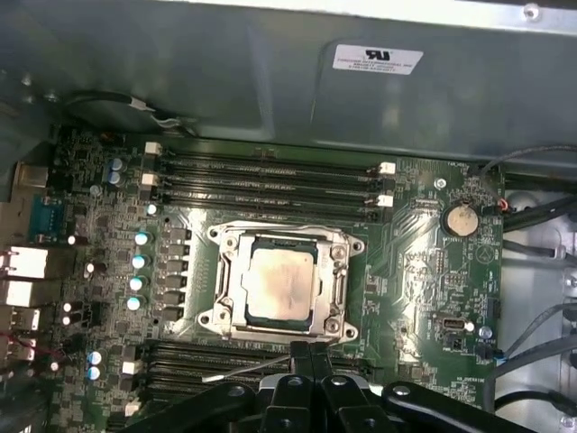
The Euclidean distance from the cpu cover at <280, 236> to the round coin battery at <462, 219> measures 11.7 cm.
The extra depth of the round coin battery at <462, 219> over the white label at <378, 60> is 10.0 cm.
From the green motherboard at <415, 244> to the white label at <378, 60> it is 13.8 cm.
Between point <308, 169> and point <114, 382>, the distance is 18.6 cm.
